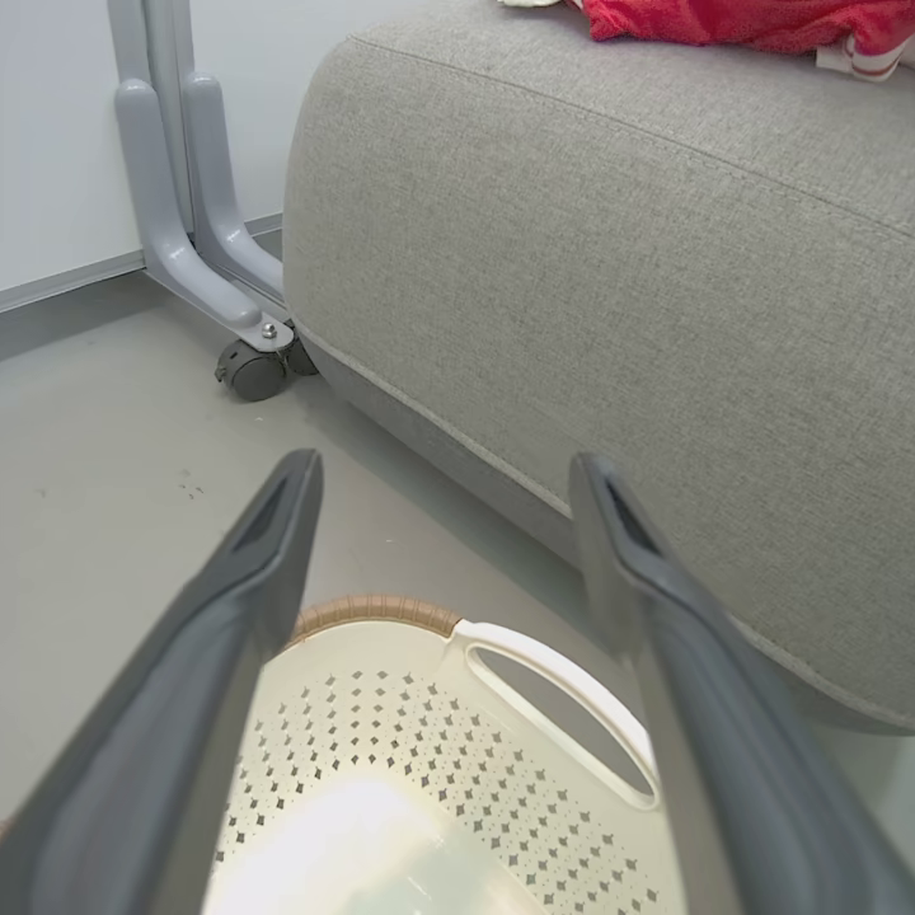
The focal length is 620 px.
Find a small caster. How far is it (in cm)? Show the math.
Position in the image: (249, 372)
Edge pixels: (218, 362), (286, 385)
Apparent span = sqrt((286 - 218)^2 + (385 - 362)^2) = 72 px
Real span: about 6.6 cm
Depth = focal length * real span / apparent span = 620 * 6.6 / 72 = 56.8 cm
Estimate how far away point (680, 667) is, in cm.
6.8
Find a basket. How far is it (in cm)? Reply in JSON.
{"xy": [423, 805], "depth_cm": 35.1}
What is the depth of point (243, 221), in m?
0.711
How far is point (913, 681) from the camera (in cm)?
29.9
